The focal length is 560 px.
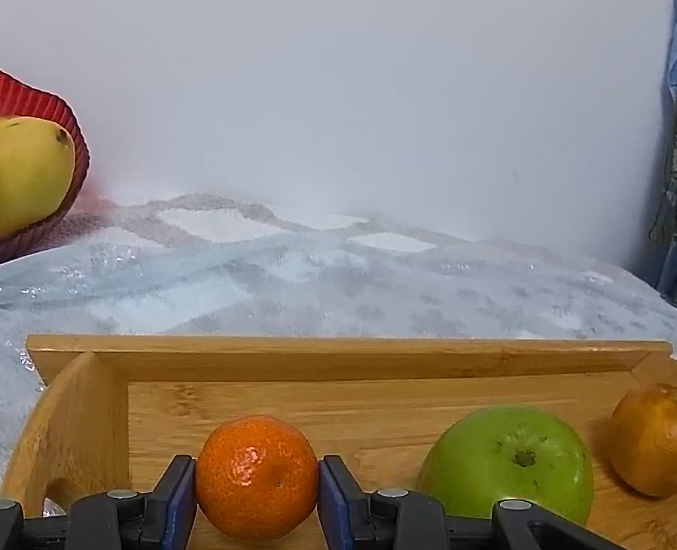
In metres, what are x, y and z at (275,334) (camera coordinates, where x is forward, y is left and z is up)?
(0.304, 0.034, -0.032)

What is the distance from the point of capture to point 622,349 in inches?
12.69

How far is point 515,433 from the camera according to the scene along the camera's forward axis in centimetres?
16.0

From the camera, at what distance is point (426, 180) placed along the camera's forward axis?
62.4cm

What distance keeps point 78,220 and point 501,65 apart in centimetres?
46.8

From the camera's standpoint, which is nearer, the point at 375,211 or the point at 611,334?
the point at 611,334

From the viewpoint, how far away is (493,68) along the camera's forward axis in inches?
23.00

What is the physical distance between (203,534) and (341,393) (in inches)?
3.92

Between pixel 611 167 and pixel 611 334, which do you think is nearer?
pixel 611 334

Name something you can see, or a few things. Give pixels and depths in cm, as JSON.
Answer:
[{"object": "green apple", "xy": [507, 465], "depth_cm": 15.3}, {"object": "wooden tray", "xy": [340, 352], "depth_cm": 25.2}]

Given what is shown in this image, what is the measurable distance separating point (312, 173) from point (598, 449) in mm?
417

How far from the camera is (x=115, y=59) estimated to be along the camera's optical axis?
47.8 centimetres

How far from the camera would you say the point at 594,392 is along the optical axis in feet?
0.974

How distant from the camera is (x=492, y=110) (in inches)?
23.83

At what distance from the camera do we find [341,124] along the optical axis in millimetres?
570

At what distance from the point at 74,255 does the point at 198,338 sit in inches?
4.83

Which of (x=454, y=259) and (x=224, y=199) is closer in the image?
(x=454, y=259)

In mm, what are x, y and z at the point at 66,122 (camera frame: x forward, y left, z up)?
(410, 217, 131)
